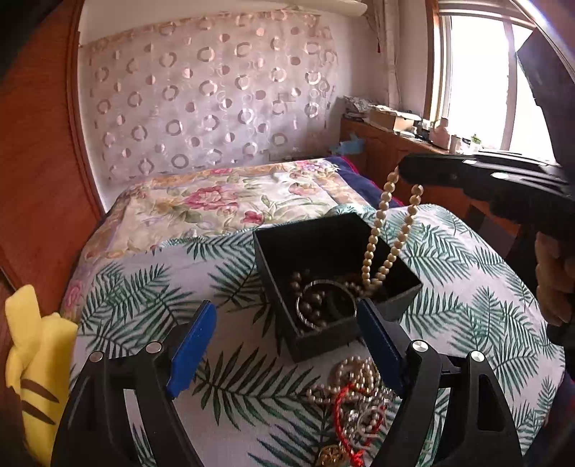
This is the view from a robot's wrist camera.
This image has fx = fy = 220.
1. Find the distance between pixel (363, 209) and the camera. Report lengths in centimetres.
91.3 centimetres
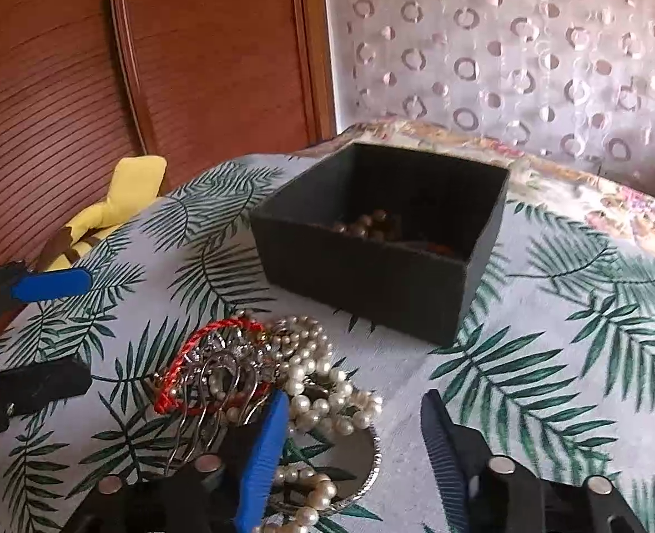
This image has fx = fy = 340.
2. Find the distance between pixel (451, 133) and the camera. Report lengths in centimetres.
128.4 centimetres
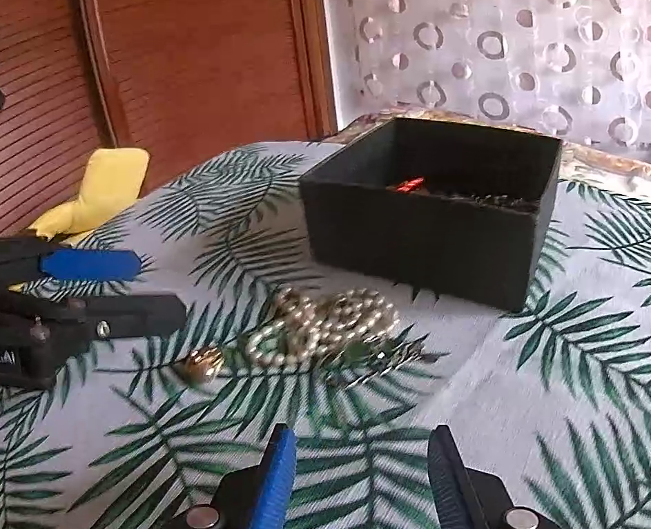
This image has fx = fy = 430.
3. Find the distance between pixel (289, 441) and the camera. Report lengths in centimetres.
10.7 centimetres
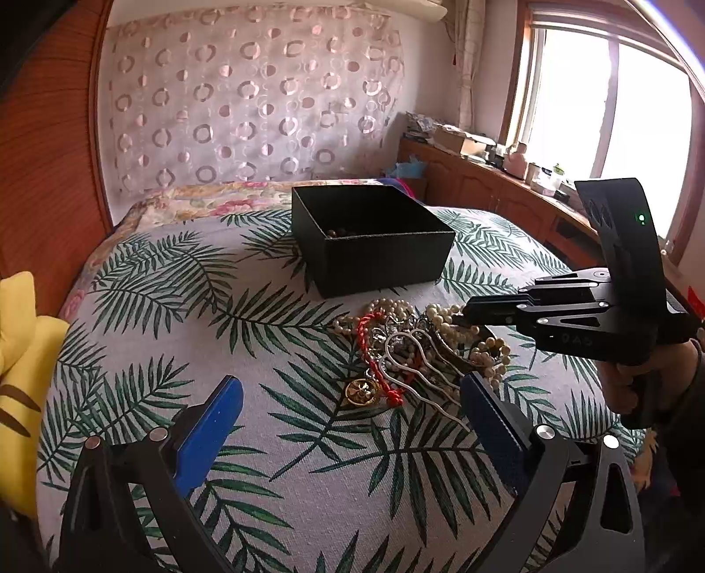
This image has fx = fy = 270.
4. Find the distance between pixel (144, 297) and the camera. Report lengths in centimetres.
19.8 centimetres
